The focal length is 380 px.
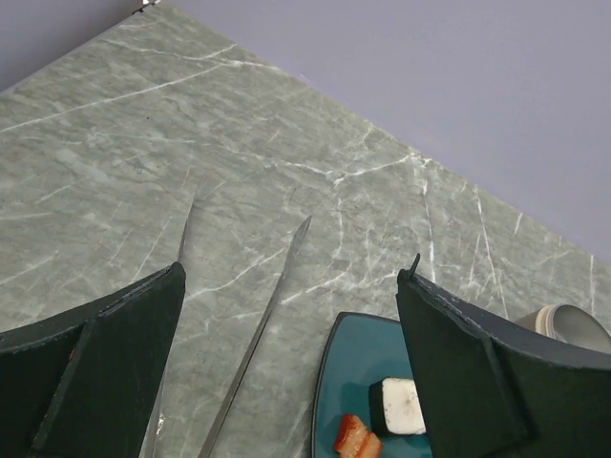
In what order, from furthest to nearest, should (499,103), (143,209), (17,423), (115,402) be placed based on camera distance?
(499,103) → (143,209) → (115,402) → (17,423)

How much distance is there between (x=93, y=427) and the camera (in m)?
0.088

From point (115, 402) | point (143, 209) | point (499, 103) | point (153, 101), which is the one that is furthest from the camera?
point (499, 103)

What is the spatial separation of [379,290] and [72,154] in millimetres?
322

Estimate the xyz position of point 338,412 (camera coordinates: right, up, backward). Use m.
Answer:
(0.027, -0.141, -0.289)

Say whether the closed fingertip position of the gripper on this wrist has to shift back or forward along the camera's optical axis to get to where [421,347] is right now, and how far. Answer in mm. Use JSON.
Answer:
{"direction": "back", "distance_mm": 32}

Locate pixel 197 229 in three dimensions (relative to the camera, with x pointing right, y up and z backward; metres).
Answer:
(-0.099, 0.002, -0.344)

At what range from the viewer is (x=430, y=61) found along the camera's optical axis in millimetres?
486

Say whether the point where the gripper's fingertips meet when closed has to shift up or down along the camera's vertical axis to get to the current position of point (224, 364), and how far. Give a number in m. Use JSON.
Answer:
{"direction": "down", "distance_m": 0.086}

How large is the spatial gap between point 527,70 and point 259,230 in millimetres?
391

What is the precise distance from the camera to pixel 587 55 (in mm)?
433

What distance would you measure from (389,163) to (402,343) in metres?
0.268

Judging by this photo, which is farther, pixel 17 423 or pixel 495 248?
pixel 495 248

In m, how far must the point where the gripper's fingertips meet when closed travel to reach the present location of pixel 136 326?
0.060

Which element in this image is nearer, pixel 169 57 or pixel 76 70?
pixel 76 70

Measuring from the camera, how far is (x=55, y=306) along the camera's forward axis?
265mm

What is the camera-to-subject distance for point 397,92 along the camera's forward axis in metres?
0.524

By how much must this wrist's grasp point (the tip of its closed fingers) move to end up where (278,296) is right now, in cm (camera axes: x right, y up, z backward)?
(-1.8, -4.1, -19.2)

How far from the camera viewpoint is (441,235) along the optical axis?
0.484 metres

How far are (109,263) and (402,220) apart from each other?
1.079ft

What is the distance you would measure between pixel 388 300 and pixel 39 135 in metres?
0.365

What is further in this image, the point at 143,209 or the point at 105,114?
the point at 105,114

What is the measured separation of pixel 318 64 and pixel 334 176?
0.600 feet

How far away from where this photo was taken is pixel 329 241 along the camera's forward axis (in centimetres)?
40.1

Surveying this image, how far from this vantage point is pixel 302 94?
52.7 centimetres

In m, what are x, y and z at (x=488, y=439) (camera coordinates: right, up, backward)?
(0.038, -0.043, -0.076)

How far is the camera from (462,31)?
0.452 metres
